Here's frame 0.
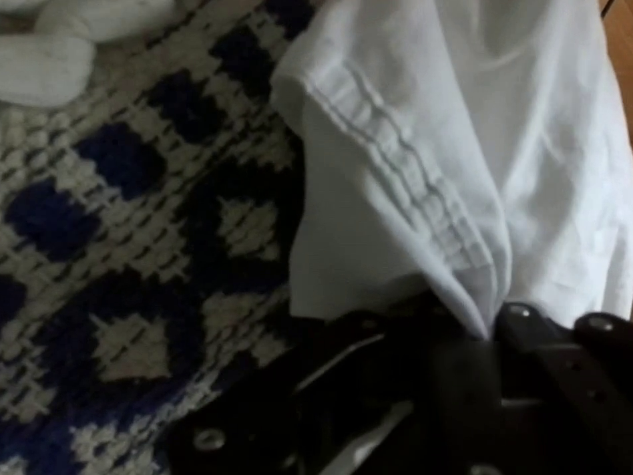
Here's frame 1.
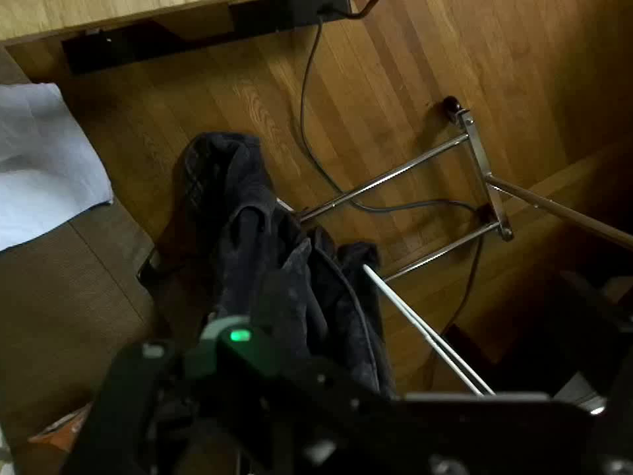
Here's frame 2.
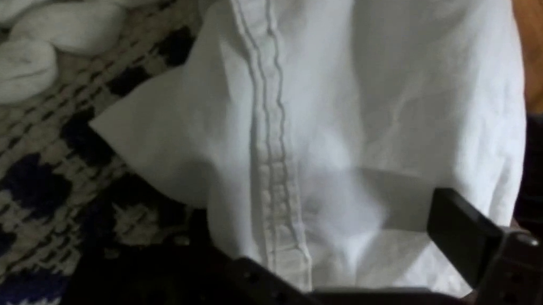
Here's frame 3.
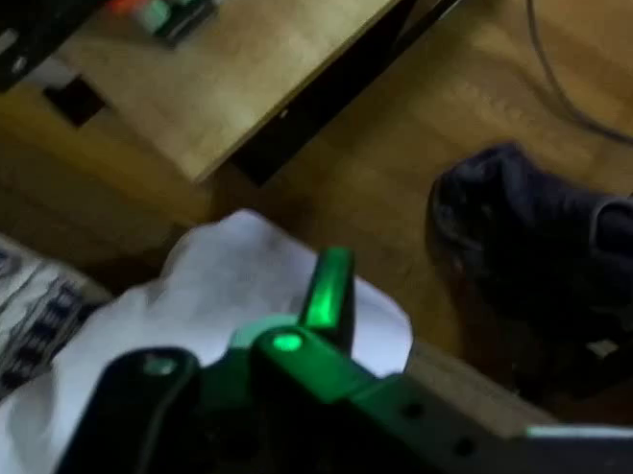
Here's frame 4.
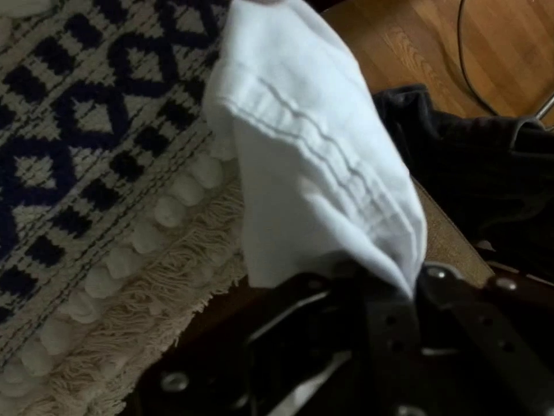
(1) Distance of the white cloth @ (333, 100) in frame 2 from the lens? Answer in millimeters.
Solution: 135 mm
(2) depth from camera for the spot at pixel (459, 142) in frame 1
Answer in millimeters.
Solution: 1222 mm
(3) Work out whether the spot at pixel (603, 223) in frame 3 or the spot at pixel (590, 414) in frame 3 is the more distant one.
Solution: the spot at pixel (590, 414) in frame 3
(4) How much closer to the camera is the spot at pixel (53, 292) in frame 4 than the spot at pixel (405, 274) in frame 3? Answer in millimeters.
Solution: 889 mm
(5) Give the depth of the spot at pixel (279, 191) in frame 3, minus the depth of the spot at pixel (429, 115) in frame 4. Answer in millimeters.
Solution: 252 mm
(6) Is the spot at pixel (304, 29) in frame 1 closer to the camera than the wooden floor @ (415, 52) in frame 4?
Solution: no
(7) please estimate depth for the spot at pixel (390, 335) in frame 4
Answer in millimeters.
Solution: 91 mm
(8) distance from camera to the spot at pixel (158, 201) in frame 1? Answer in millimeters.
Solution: 1254 mm
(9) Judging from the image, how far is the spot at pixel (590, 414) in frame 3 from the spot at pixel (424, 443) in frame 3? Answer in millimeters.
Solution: 1152 mm
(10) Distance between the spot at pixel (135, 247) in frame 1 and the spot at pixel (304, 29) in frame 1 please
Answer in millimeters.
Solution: 653 mm
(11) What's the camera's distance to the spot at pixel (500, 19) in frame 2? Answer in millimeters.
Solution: 147 mm
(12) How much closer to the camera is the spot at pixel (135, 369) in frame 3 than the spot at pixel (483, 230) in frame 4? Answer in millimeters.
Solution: 709 mm
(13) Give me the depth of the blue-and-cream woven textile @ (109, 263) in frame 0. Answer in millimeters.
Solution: 122 mm
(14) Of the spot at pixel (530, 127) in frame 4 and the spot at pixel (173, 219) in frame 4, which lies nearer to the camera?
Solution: the spot at pixel (173, 219) in frame 4
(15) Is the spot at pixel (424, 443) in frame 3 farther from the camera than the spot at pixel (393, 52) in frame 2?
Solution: no
